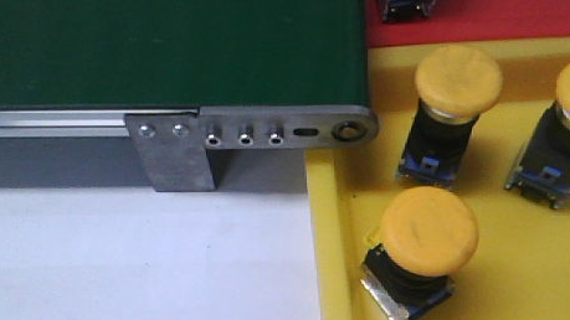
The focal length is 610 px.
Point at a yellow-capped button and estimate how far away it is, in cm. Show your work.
Location: (427, 226)
Edges: (395, 198), (461, 264)
Span in pixels = sqrt((461 - 395)^2 + (264 - 198)^2) = 93 px
Real span ≈ 3.6 cm
Depth = focal length * real span / span in pixels = 610 * 3.6 / 93 = 23.6 cm
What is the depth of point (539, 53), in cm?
33.0
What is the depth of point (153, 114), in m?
0.273
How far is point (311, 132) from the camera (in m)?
0.281
